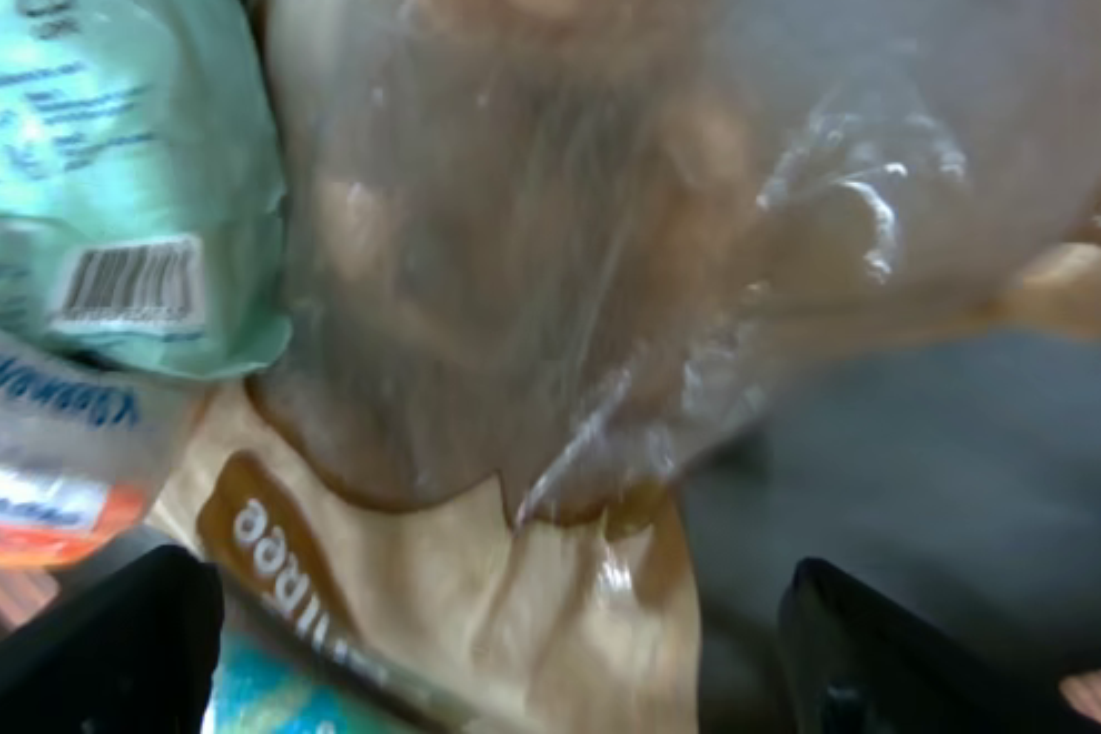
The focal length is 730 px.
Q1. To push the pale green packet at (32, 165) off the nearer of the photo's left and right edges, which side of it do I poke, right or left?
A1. right

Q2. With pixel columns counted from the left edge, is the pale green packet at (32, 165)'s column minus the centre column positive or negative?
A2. negative

